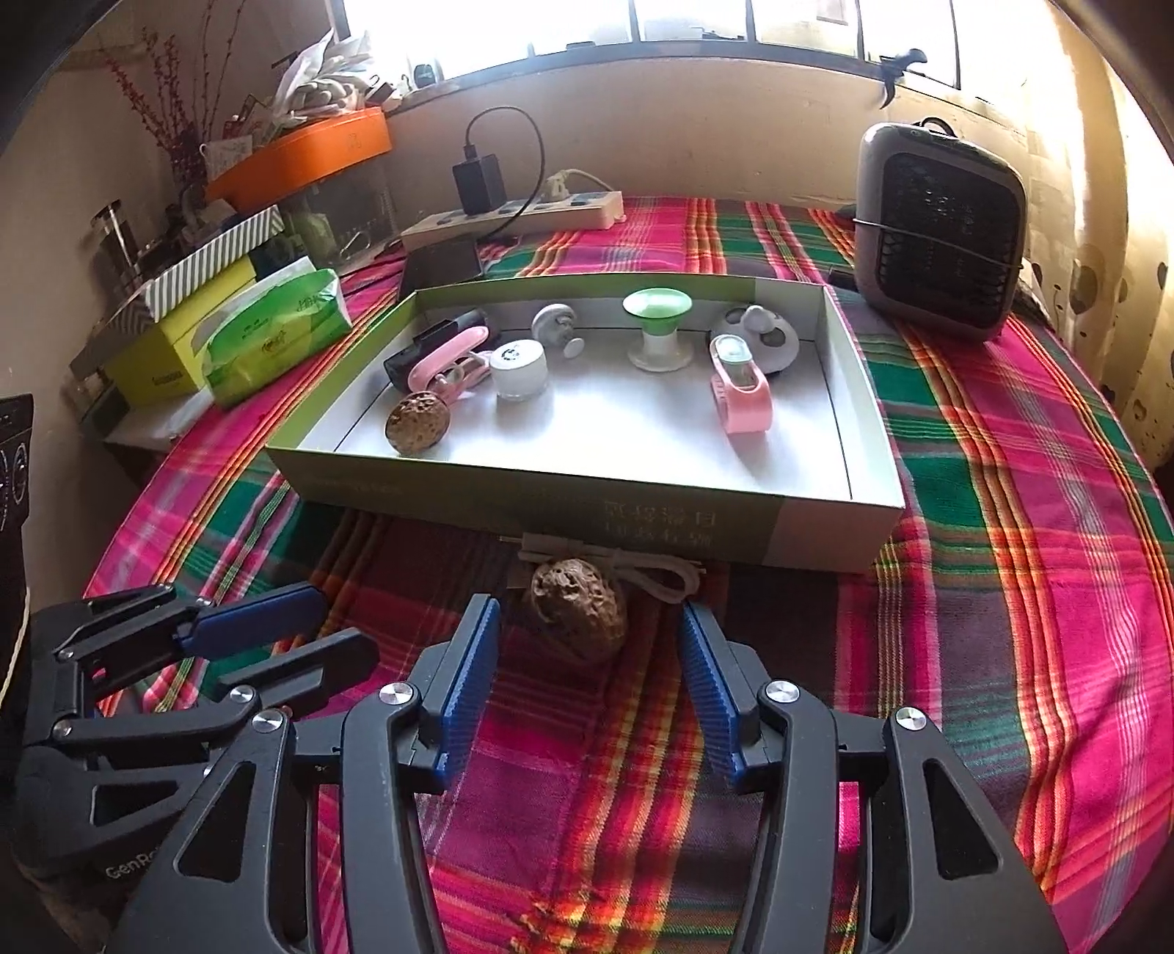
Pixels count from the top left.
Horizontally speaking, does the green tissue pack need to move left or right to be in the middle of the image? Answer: right
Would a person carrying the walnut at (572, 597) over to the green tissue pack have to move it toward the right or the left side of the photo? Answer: left
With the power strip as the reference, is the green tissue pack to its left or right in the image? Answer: left
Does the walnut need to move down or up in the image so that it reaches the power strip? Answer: up
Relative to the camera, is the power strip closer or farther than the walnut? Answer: farther
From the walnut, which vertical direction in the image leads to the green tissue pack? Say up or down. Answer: up
